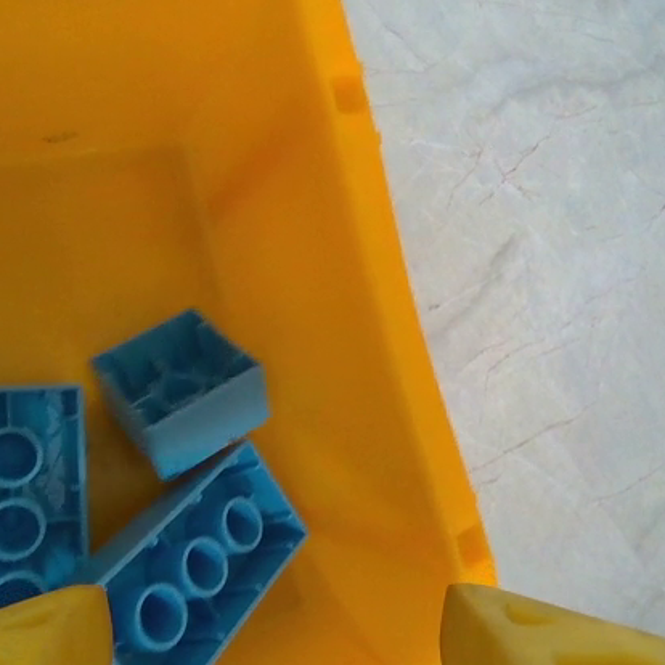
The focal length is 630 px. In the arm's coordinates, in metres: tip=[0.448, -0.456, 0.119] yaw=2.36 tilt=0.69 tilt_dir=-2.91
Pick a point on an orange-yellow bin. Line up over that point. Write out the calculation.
Orange-yellow bin: at (89, 76)
Spot straight below the gripper: (179, 563)
Offset right in the picture ≈ -0.024 m
Offset up in the picture ≈ 0.105 m
Picture right, in the arm's axes = (cos(yaw), sin(yaw)) = (cos(2.36), sin(2.36)) = (-0.710, 0.704)
Picture up, in the arm's axes = (-sin(yaw), cos(yaw)) = (-0.704, -0.710)
Move = offset right · picture right + offset up · picture up = -0.024 · (-0.710, 0.704) + 0.105 · (-0.704, -0.710) = (-0.057, -0.091) m
New position = tip + move = (0.448, -0.456) + (-0.057, -0.091) = (0.391, -0.547) m
Distance to move = √((-0.057)² + (-0.091)²) = 0.107 m
Lined up before the move (within 0.02 m)? 0.107 ≥ 0.02, so no
